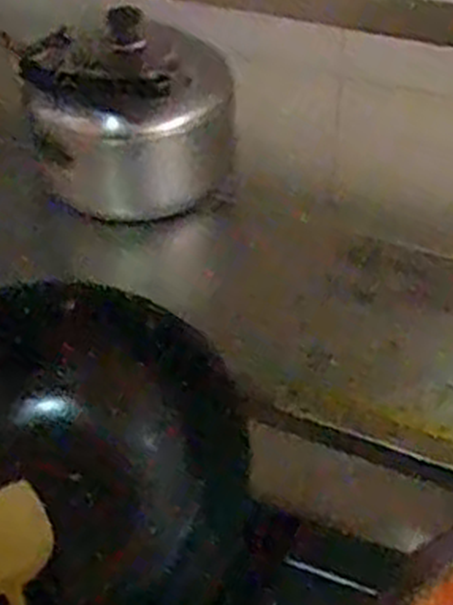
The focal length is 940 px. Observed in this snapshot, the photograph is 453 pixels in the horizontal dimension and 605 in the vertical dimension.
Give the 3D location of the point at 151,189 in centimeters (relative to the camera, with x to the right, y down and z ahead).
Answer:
(-9.2, -13.8, 114.6)

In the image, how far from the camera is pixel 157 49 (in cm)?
110.7

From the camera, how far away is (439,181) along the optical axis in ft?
3.84

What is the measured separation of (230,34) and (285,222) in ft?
0.82

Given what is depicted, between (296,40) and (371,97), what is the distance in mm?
116

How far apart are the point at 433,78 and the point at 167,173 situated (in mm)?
333

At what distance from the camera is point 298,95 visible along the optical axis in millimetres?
1148

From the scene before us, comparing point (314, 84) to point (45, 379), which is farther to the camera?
point (314, 84)

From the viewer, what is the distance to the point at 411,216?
3.927ft

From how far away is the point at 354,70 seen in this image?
113.6 cm

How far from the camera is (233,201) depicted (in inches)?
46.80

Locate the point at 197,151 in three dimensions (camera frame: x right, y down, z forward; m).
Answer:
(-0.036, -0.184, 1.145)

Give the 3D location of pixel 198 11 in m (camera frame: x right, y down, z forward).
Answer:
(-0.032, -0.335, 1.084)

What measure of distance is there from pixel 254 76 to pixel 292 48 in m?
0.06

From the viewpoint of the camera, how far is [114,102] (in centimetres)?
112.8

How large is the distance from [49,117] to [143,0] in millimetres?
179

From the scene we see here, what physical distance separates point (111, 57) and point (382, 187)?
1.219 ft

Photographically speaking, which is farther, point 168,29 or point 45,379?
point 168,29

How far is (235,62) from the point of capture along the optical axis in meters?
1.11

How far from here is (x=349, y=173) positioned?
3.913ft

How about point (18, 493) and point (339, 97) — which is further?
point (339, 97)
